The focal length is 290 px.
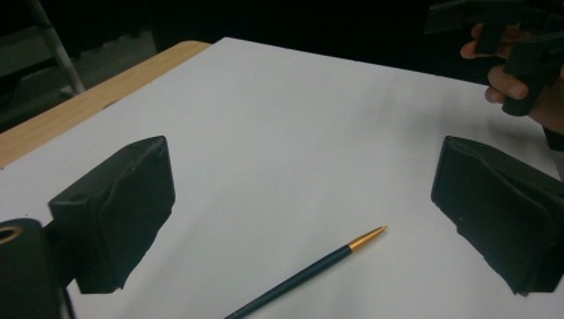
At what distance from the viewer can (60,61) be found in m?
1.462

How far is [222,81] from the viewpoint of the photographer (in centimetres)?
42.1

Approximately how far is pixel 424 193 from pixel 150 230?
0.252 m

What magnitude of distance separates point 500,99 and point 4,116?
2.045 metres

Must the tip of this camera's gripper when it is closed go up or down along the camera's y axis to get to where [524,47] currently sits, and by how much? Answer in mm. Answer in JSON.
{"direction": "up", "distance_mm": 76}

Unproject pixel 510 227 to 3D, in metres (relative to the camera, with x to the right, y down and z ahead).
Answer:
(0.052, 0.016, 0.066)

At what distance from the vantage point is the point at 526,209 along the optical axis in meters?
0.062

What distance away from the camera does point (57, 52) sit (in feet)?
4.697

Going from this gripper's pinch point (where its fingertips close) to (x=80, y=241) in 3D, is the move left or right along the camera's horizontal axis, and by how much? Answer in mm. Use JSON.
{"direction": "left", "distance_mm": 52}

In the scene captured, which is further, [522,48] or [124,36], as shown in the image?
[124,36]

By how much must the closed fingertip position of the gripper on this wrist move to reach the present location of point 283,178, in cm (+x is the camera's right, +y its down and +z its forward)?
(-0.8, 1.6, 16.7)

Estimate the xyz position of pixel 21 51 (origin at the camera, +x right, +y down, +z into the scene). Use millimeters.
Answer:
(-1224, -512, 1350)

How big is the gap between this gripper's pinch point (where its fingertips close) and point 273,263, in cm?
12.7

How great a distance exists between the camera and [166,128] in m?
0.336

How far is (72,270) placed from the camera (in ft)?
0.198

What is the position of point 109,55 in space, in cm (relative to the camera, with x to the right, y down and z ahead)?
(-125.4, -76.2, 208.4)

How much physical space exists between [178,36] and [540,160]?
1.303 metres

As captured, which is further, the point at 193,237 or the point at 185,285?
the point at 193,237

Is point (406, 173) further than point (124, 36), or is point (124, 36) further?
point (124, 36)

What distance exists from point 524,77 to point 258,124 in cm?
27.1

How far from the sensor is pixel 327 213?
248 millimetres

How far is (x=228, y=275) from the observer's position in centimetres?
20.5

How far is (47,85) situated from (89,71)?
0.856 feet

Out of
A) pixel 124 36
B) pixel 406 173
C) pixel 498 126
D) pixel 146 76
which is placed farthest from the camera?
pixel 124 36

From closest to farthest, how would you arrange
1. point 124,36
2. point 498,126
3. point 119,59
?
point 498,126
point 119,59
point 124,36

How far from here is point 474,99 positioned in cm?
38.9
